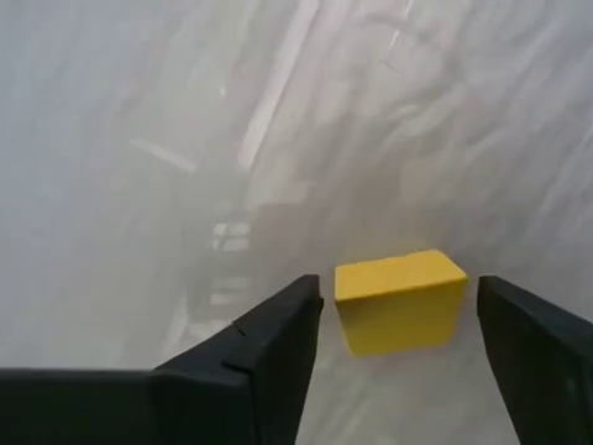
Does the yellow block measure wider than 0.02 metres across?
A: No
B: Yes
B

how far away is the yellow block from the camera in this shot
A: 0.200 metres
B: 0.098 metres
B

